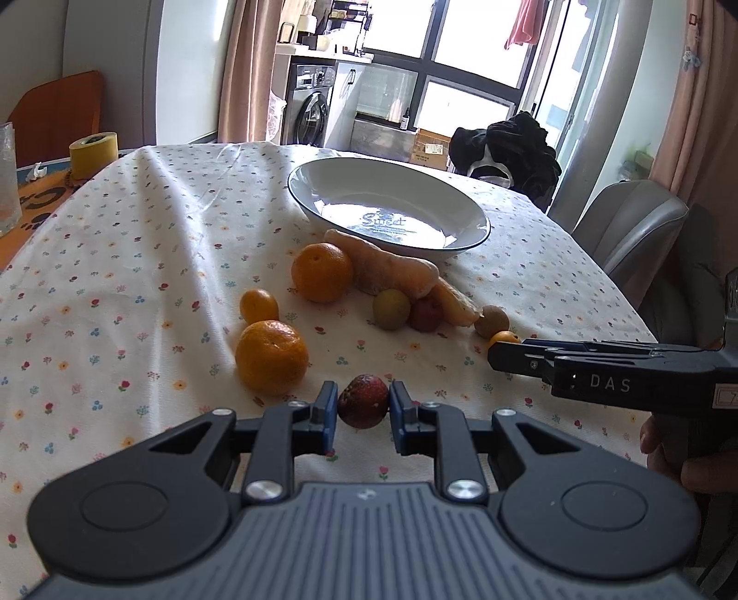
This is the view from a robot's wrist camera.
Input: Let me know the depth of pixel (479, 26).
Output: 74.4 inches.
Input: Which has the larger depth value, pixel (490, 40) or pixel (642, 160)?
Output: Pixel (490, 40).
Input: Tell me the distance from the camera to pixel (609, 228).
Output: 40.2 inches.
Input: Depth reading at pixel (423, 153)?
Output: 93.0 inches.
Input: distance camera pixel (532, 432)
Output: 3.2 inches.
Input: depth of pixel (215, 99)
Output: 37.7 inches.
